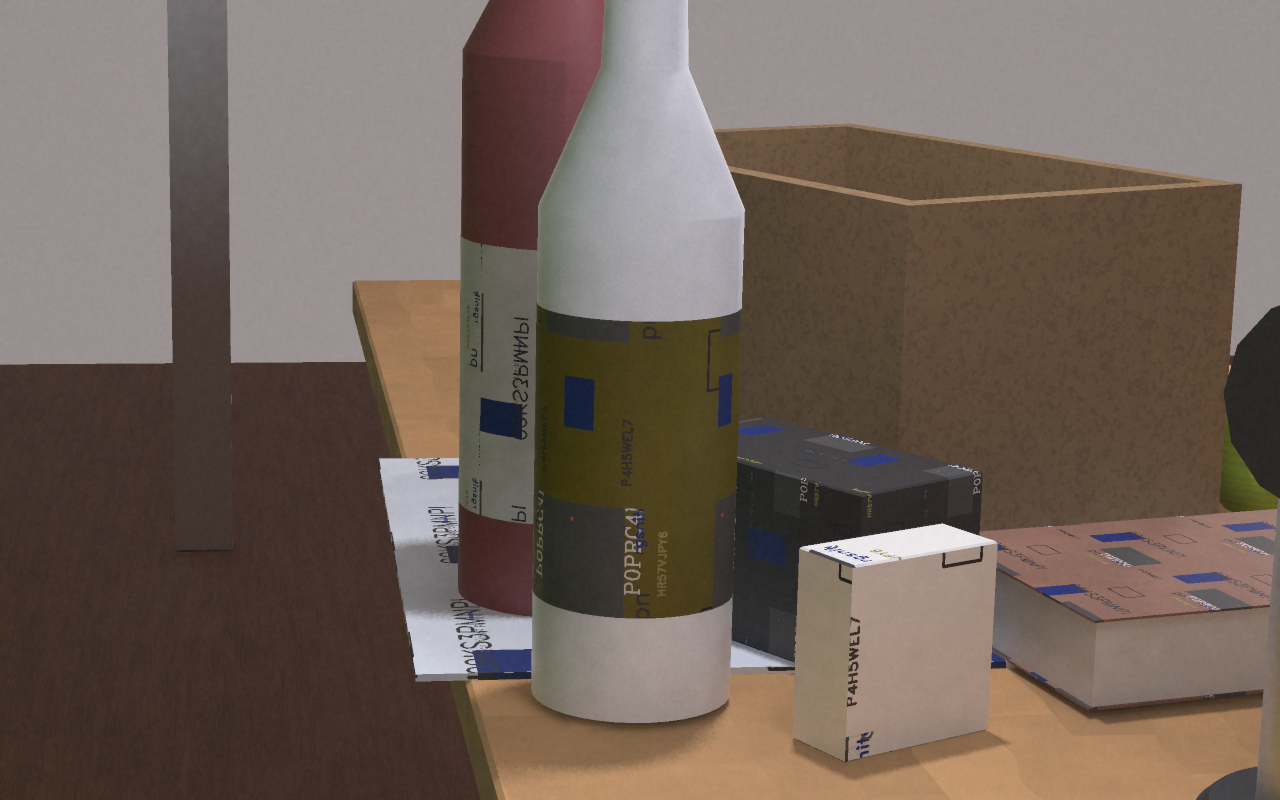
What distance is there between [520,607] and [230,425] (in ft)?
9.978

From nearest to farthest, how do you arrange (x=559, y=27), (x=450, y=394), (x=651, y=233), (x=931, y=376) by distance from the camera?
(x=651, y=233)
(x=559, y=27)
(x=931, y=376)
(x=450, y=394)

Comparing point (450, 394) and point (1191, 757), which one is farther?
point (450, 394)

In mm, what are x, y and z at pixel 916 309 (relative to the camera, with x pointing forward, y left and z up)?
(1094, -119, 39)

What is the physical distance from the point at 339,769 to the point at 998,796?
7.593ft

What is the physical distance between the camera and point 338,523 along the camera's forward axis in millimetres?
4277

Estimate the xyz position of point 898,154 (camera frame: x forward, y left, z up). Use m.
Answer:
(1.380, -0.141, 0.134)

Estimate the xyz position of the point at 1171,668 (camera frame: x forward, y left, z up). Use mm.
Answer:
(969, -203, -103)

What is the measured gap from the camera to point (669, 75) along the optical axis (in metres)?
0.909

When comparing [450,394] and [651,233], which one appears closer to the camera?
[651,233]

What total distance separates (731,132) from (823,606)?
51.8 cm

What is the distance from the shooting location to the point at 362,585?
391.2cm

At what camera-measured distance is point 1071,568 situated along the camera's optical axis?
3.354ft

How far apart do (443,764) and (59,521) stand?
135.0 cm

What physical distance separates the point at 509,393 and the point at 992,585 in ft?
0.751

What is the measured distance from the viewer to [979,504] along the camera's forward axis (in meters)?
1.014

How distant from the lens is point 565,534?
0.928 metres

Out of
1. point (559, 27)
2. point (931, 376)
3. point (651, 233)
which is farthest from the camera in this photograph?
point (931, 376)

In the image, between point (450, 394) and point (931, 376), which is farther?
point (450, 394)

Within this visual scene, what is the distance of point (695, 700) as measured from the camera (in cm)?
94.1

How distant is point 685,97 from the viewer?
911 mm

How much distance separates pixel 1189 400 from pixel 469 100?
38.3cm

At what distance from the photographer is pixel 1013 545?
1056mm
